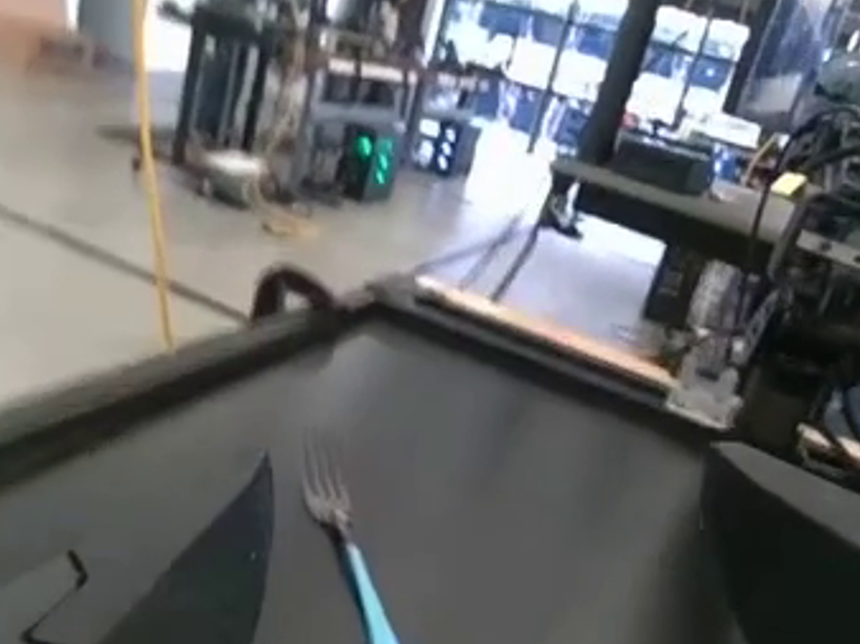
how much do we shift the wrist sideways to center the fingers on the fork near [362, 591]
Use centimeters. 3.9 to the left
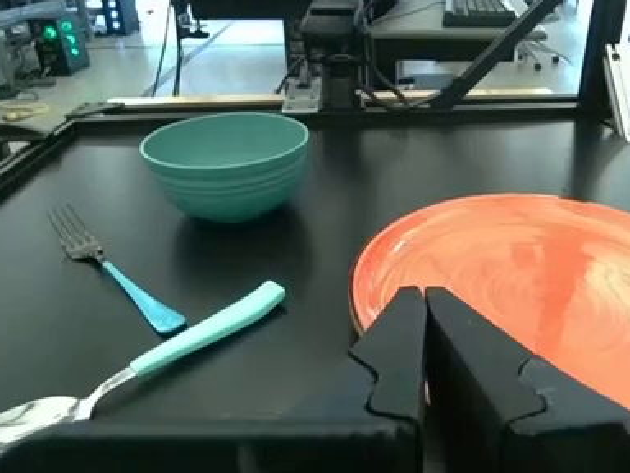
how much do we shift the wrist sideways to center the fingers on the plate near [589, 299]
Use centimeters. 13.5 to the right
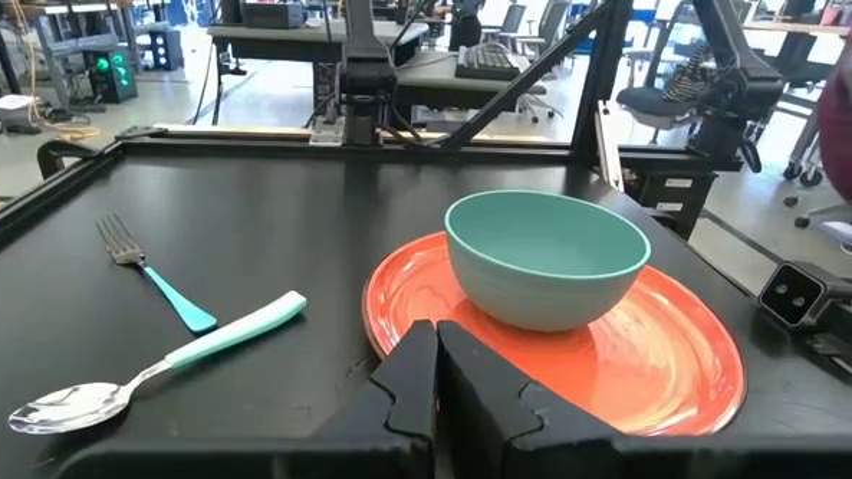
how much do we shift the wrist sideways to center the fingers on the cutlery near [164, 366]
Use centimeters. 16.4 to the left
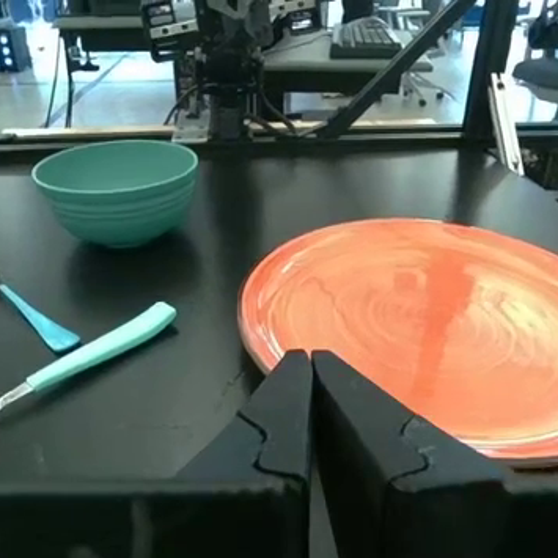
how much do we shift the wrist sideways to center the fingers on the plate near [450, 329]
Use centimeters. 11.7 to the right
